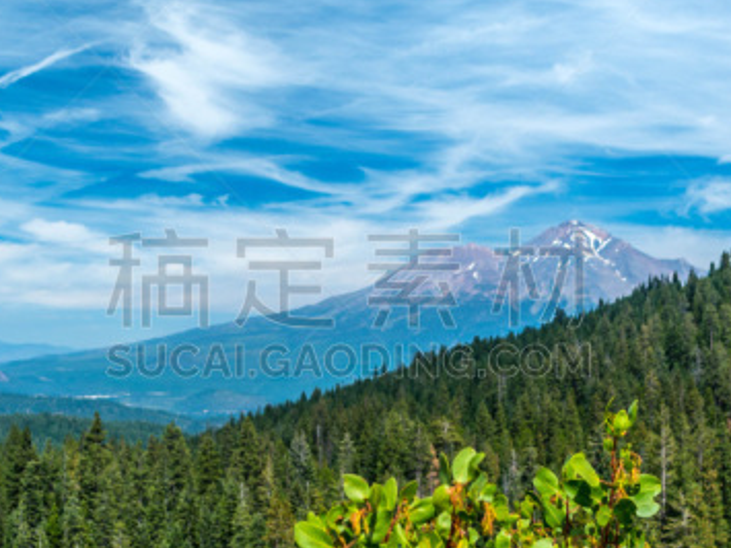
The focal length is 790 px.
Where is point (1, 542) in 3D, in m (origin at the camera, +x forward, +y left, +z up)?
(70.49, 33.62, -24.85)

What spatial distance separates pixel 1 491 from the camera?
247 feet

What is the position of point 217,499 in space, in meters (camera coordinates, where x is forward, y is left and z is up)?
(75.20, 14.51, -22.07)

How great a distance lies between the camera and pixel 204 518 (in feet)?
236

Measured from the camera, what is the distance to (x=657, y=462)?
76616mm

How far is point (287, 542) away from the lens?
70002 millimetres

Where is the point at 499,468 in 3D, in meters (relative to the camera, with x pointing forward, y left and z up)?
(78.15, -13.31, -19.63)

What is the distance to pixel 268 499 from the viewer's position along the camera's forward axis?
7402 cm

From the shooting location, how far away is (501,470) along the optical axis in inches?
3108

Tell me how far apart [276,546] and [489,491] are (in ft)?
237

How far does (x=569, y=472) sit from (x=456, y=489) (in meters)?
0.39

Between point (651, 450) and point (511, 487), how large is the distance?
13.9 meters

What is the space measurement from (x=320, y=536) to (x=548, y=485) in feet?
2.37

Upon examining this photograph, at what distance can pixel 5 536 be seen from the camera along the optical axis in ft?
228

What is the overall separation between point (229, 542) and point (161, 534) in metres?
6.36

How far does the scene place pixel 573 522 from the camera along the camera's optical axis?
89.0 inches

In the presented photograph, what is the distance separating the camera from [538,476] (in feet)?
7.23

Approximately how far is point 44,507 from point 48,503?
898mm
